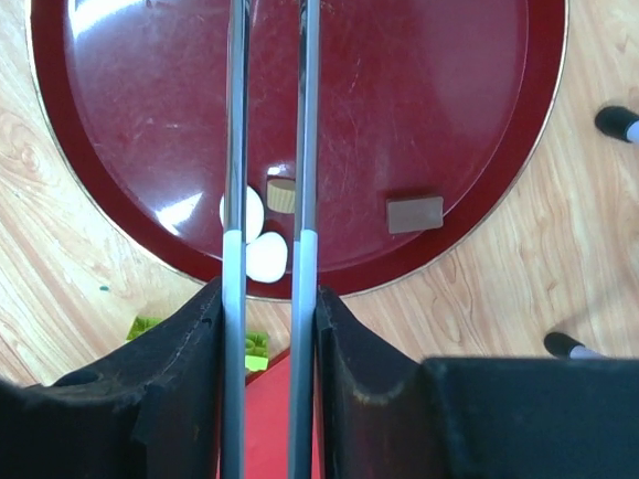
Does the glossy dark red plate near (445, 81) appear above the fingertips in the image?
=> Yep
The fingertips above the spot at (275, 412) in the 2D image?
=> Yep
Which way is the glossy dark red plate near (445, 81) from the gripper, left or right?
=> Right
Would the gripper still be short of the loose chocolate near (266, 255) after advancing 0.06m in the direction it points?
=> Yep
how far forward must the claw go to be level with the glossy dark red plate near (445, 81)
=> Roughly 181mm
